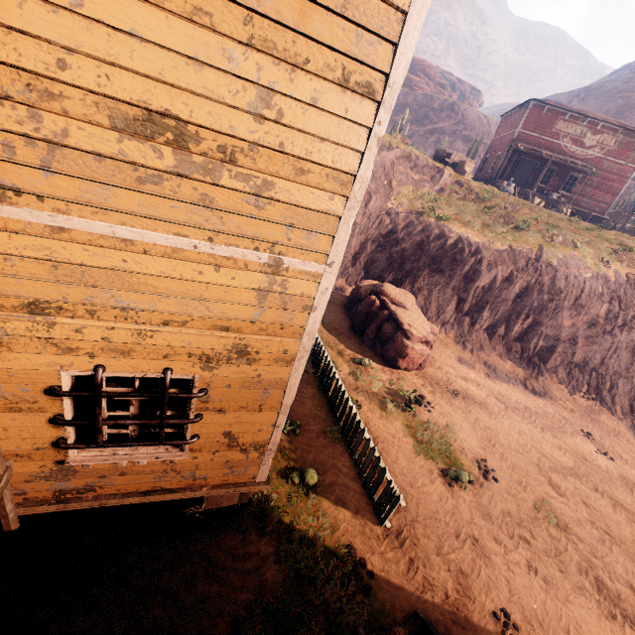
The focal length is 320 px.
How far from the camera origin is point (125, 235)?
2.93 m

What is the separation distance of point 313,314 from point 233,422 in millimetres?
2033

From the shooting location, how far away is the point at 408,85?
59.2 m

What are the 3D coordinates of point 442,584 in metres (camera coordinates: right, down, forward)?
(2.30, 4.94, 5.87)

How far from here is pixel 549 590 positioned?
20.7 ft

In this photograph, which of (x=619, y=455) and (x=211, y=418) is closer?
(x=211, y=418)

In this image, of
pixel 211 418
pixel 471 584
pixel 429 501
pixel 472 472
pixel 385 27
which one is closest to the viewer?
pixel 385 27

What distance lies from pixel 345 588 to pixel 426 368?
8.61 m

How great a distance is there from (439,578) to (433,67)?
80392 millimetres

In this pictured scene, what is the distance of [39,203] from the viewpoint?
2.64m

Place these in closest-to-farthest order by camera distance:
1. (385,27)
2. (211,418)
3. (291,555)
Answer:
(385,27)
(211,418)
(291,555)

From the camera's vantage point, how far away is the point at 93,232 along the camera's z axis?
2.84m

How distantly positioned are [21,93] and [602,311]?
65.8ft

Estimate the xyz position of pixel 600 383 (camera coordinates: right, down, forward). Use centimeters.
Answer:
(1264, 295, 1417)

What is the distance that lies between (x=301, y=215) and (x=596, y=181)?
1372 inches

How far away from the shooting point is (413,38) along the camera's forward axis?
8.97 ft

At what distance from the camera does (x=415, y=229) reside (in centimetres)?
1777

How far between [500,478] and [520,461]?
4.43 feet

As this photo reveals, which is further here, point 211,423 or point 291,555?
point 291,555

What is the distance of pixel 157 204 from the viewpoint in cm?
288

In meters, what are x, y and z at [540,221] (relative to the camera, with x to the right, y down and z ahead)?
(14.26, -6.13, 20.33)

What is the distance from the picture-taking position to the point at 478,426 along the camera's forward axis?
10352mm

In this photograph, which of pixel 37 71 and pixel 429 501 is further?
pixel 429 501
